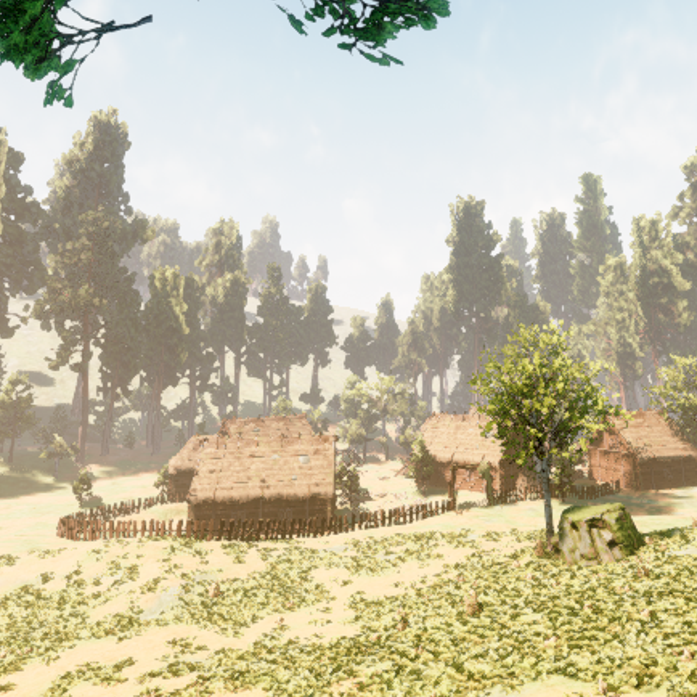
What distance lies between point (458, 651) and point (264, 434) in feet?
182

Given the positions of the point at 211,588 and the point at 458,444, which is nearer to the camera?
the point at 211,588

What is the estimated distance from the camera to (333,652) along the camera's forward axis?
1947cm

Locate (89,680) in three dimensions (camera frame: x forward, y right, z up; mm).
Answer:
(20307, -8790, -11310)

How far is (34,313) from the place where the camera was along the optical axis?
244 feet

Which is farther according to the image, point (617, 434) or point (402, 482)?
point (402, 482)

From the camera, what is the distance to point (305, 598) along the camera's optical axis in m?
27.6

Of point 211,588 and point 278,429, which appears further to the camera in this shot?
point 278,429

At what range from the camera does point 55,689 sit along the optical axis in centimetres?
1973

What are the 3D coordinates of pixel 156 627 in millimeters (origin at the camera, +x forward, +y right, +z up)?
(25344, -8257, -12120)

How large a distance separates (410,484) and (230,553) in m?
33.4

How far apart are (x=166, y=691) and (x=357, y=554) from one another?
1617cm

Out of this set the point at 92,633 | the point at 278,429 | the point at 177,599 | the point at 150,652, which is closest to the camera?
the point at 150,652

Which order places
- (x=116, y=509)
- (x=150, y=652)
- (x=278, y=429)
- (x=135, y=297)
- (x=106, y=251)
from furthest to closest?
1. (x=135, y=297)
2. (x=106, y=251)
3. (x=278, y=429)
4. (x=116, y=509)
5. (x=150, y=652)

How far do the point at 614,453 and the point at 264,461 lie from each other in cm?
3809

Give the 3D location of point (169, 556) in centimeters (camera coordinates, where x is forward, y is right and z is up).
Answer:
(3242, -1003, -1172)

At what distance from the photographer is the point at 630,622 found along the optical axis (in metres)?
15.0

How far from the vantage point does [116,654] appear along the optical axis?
73.9 feet

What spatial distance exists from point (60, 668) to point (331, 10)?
24.5 m

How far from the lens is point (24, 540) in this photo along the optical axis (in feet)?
128

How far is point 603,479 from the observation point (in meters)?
58.7

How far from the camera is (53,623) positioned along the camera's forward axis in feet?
85.0

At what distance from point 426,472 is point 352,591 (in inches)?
1273
